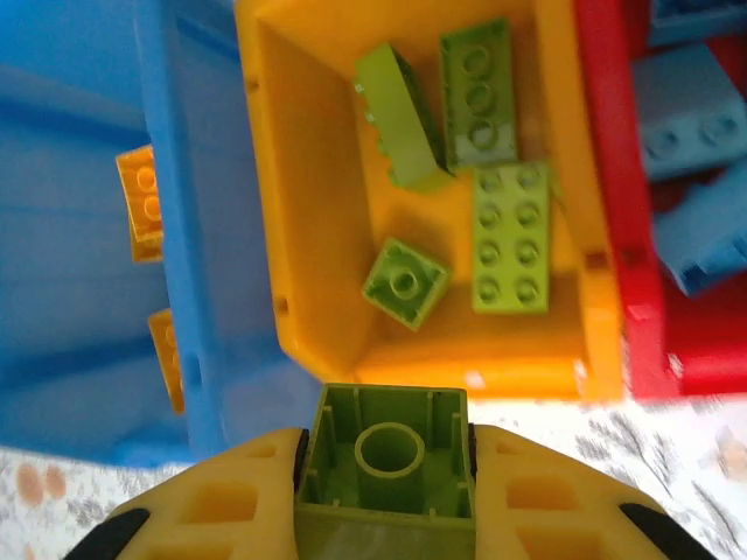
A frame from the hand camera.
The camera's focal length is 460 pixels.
If the arm swaps the places of the blue lego at pixel 691,105 and the lime green lego at pixel 511,193, which way does the blue lego at pixel 691,105 travel in the image, right or left? left
If the blue lego at pixel 691,105 were spun around to face directly toward the lime green lego at pixel 511,193, which side of the picture would it be facing, right or left? left
